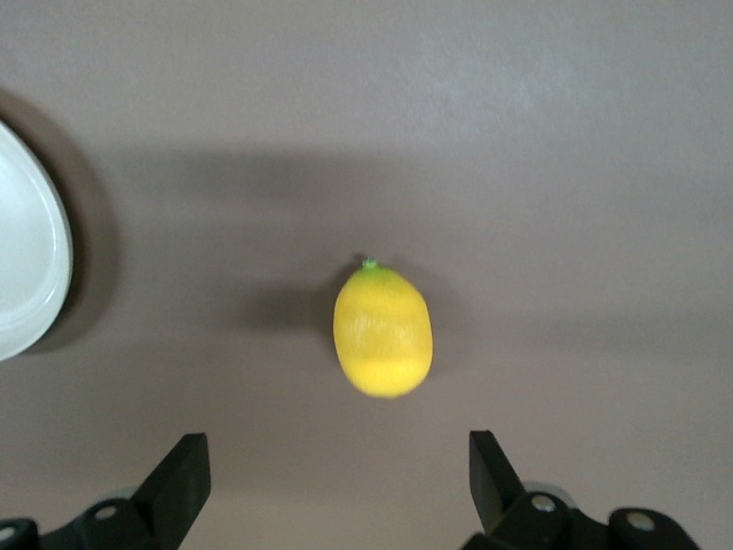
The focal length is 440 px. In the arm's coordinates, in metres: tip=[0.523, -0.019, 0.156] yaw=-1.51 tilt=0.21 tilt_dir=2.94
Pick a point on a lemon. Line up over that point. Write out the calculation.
Lemon: at (383, 335)
Where the gripper would land: (358, 323)
Offset right in the picture ≈ 0.015 m
Offset up in the picture ≈ -0.006 m
Picture right, in the arm's axes = (cos(yaw), sin(yaw)) = (cos(-1.51), sin(-1.51)) = (0.061, -0.998)
Picture up, in the arm's axes = (-sin(yaw), cos(yaw)) = (0.998, 0.061)
Move = offset right × picture right + offset up × picture up = 0.015 × (0.061, -0.998) + (-0.006) × (0.998, 0.061) = (-0.005, -0.015) m
Goal = tip + move = (0.523, -0.019) + (-0.005, -0.015) = (0.518, -0.034) m
Distance to move = √((-0.005)² + (-0.015)²) = 0.016 m
Lined up already (within 0.02 m)? 0.016 < 0.02, so yes
